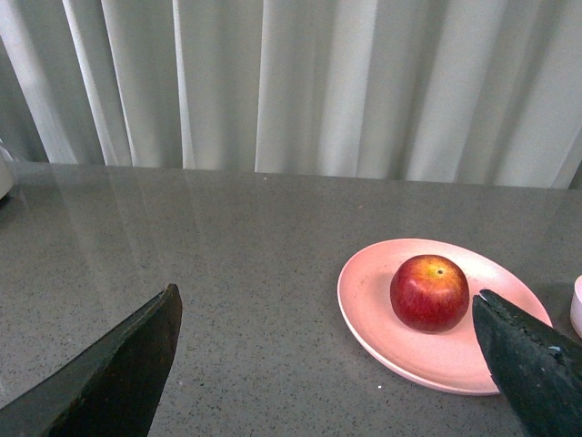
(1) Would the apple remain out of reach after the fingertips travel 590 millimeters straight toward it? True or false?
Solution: false
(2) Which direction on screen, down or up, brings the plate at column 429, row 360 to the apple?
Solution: up
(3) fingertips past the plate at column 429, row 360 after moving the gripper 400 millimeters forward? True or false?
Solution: true
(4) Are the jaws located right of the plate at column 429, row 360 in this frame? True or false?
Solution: false
